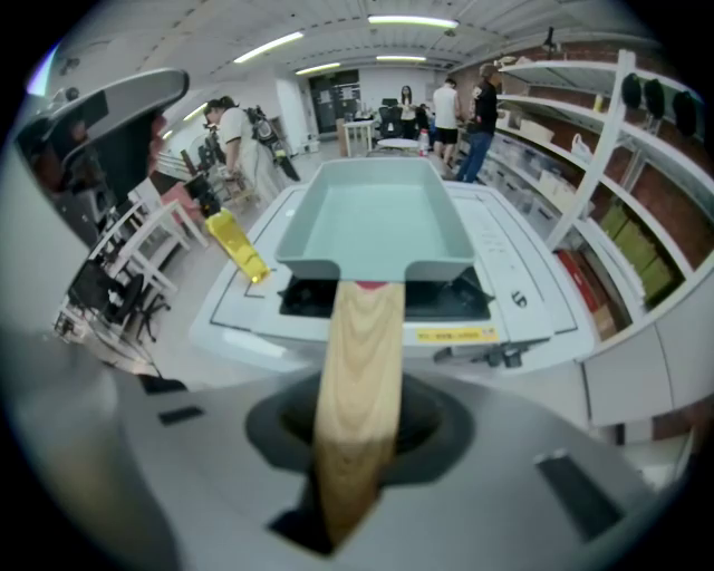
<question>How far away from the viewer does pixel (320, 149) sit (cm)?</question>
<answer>~422.0 cm.</answer>
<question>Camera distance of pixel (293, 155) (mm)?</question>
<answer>~4355 mm.</answer>
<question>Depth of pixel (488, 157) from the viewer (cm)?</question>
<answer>~188.3 cm.</answer>
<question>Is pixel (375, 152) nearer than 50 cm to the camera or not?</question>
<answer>No.</answer>
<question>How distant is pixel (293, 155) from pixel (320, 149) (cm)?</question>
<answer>~91.2 cm.</answer>
